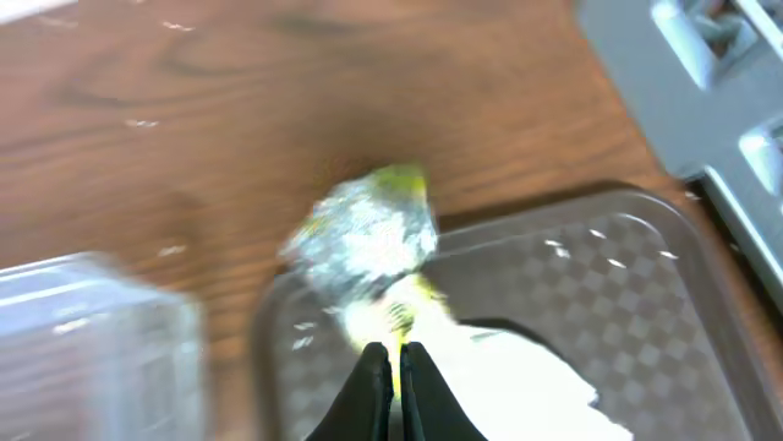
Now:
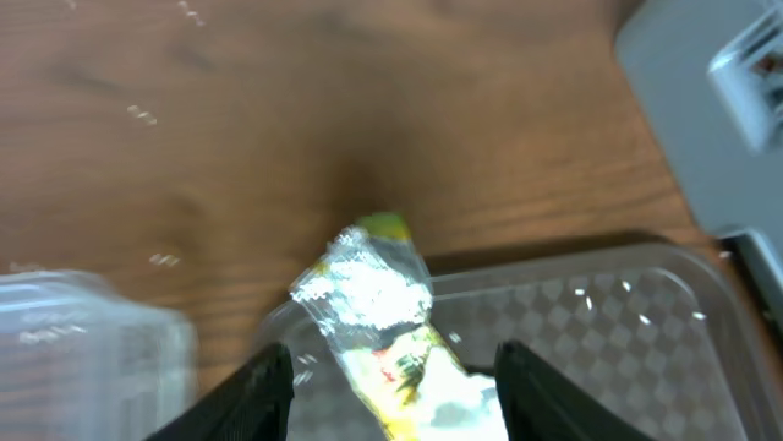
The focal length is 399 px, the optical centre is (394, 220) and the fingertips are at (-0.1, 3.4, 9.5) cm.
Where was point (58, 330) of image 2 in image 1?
[85, 319]
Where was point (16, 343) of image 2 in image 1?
[49, 335]
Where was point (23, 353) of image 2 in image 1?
[55, 343]
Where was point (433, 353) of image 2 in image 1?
[425, 303]
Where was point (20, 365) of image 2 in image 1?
[55, 353]
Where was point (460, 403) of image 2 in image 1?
[450, 347]
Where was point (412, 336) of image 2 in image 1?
[407, 283]
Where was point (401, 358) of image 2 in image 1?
[395, 304]
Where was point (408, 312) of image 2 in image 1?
[405, 258]
